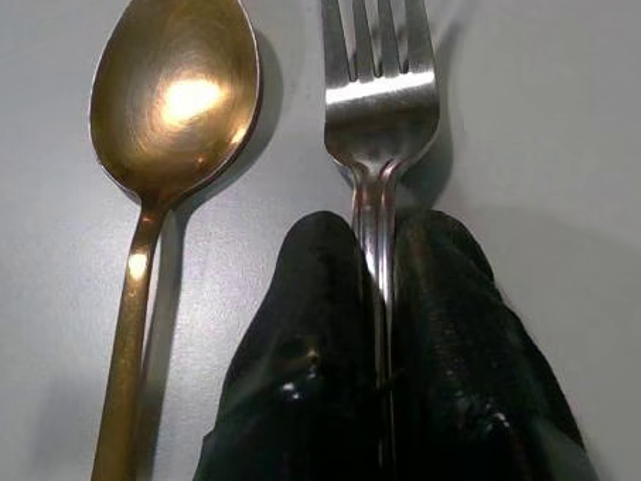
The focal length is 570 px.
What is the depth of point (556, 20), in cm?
12.6
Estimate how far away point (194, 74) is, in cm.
13.1
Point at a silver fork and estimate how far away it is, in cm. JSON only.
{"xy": [379, 105], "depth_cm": 10.9}
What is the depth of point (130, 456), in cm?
9.5
